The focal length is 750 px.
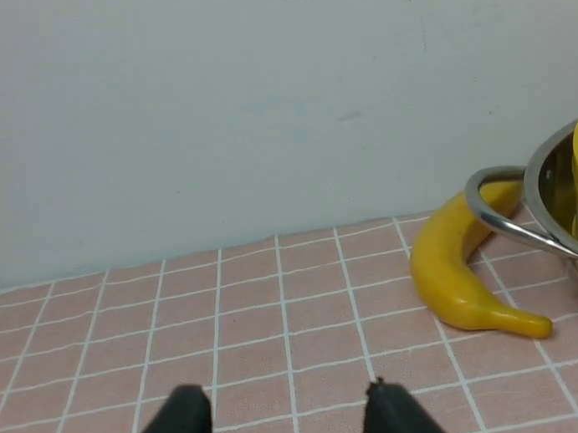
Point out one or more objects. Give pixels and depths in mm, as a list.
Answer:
- banana [452, 276]: 452 mm

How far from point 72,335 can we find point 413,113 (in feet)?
0.961

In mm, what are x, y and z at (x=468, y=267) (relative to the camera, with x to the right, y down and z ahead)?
(110, 32, 465)

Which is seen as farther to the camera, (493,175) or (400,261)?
(400,261)

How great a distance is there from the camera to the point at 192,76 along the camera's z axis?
0.541 metres

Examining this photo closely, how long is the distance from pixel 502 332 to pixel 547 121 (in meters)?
0.197

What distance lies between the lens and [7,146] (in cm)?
56.2

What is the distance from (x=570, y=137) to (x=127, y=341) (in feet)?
1.038

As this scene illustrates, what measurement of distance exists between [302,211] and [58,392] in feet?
0.752

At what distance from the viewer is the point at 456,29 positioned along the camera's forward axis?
53.1 centimetres

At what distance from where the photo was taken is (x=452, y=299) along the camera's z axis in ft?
1.440

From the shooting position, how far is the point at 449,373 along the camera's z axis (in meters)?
0.416

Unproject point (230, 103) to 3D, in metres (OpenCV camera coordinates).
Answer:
(-0.042, -0.082, 0.551)

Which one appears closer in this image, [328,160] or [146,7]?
[146,7]

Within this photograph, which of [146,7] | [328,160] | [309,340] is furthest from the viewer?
[328,160]

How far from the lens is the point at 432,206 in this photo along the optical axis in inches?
23.36

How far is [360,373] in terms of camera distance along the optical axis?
1.410 ft

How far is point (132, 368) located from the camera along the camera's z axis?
1.566ft
